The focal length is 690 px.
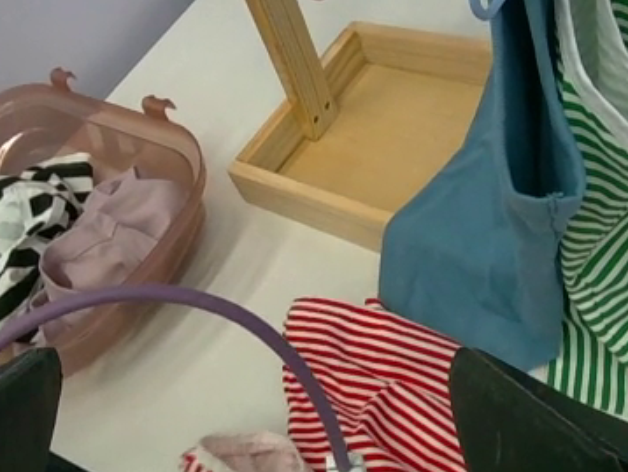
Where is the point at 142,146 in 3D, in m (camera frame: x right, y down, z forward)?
(-0.183, -0.095, 0.729)

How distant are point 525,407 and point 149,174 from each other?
65.6 centimetres

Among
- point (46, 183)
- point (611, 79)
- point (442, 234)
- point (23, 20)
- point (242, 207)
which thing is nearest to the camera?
point (611, 79)

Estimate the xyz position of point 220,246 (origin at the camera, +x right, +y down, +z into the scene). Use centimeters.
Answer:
(-9.9, 1.1, 71.8)

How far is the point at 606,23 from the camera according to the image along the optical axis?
30.3 centimetres

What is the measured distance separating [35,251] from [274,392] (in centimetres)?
28.9

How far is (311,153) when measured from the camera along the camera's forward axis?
0.75 m

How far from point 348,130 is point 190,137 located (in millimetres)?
180

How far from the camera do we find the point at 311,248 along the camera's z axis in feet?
2.22

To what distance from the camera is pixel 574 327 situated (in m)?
0.51

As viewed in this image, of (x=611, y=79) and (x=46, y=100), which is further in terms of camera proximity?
(x=46, y=100)

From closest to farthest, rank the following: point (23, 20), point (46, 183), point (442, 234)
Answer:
point (442, 234) → point (46, 183) → point (23, 20)

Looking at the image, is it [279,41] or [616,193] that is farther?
[279,41]

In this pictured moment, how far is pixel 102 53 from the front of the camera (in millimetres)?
989

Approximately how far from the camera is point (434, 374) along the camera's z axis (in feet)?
1.75

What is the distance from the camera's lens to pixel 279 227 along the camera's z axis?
0.71 metres

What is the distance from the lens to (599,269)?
44.3 cm

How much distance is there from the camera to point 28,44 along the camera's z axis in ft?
2.93

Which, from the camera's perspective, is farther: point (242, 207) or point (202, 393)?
point (242, 207)

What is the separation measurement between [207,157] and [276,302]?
9.53 inches

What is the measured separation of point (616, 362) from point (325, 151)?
368 millimetres

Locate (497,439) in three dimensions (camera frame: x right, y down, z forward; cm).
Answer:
(3.2, 3.6, 12.1)

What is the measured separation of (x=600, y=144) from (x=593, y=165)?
1.7cm
